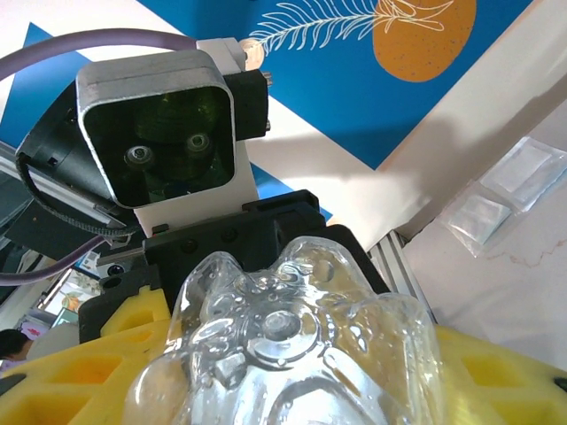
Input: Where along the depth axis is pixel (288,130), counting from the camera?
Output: approximately 621 mm
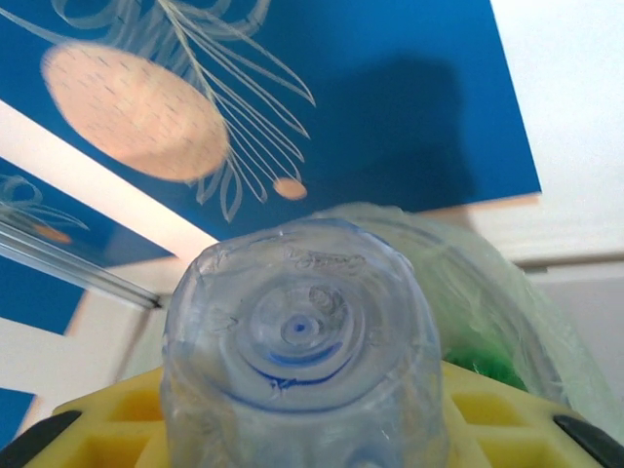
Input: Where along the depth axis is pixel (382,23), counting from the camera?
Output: approximately 234 mm
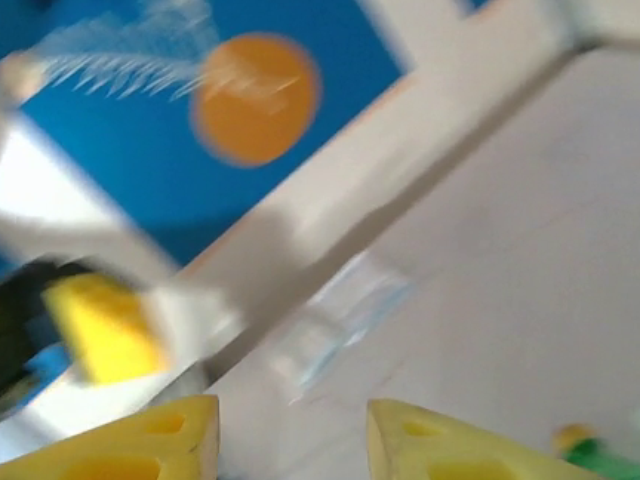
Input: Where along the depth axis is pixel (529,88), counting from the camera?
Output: approximately 841 mm
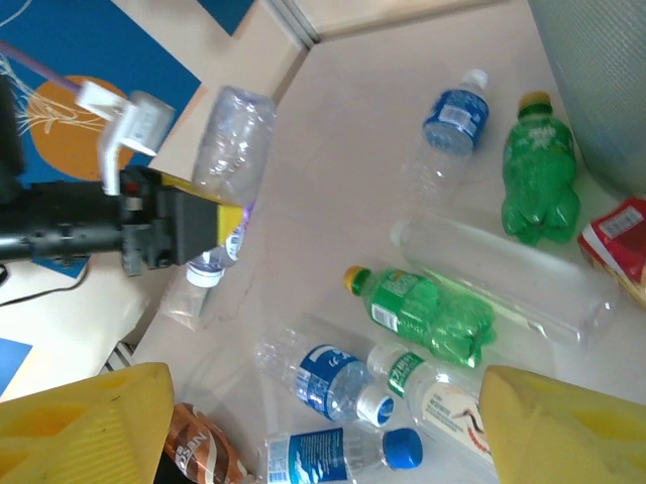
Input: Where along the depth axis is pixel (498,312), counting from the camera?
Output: approximately 335 mm
